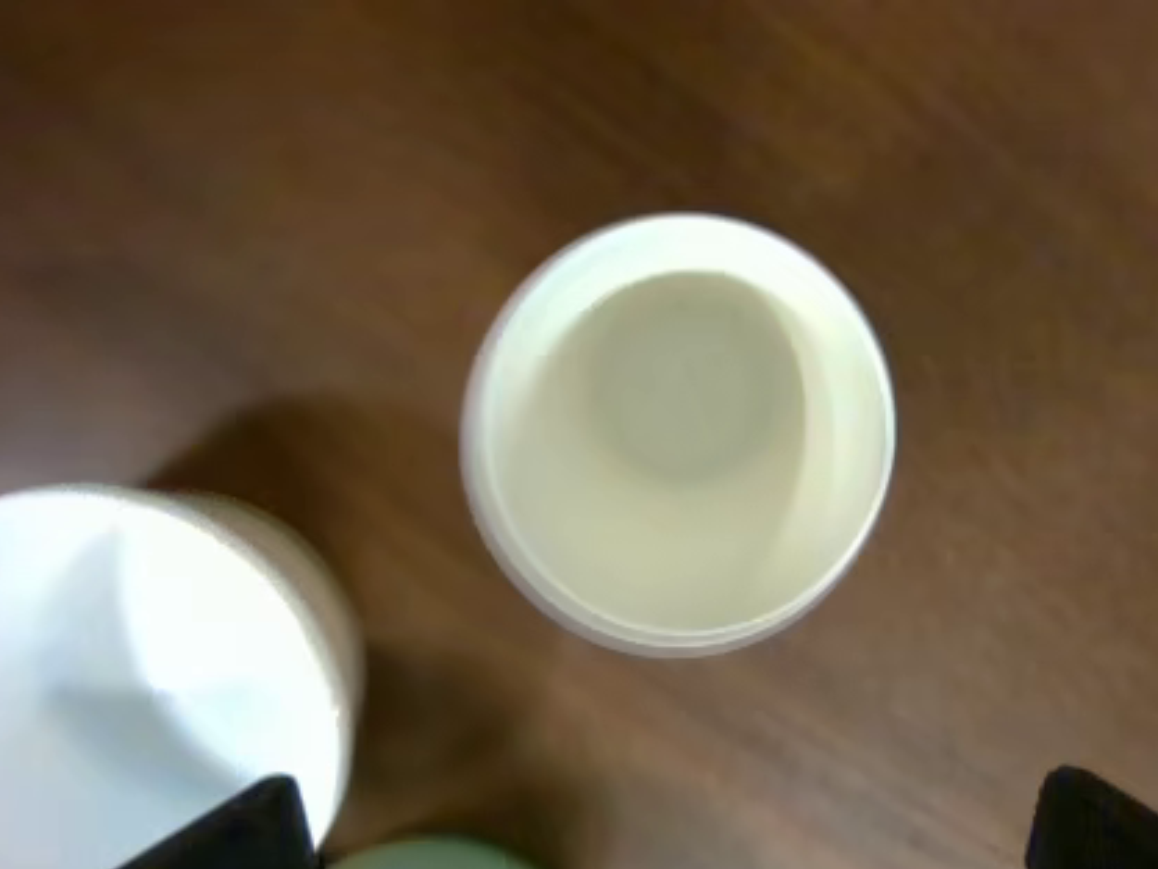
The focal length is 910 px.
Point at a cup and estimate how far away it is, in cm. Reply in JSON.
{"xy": [676, 398], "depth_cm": 24.2}
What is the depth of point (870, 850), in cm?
27.5
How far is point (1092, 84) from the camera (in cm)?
22.7
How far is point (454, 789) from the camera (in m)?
0.27
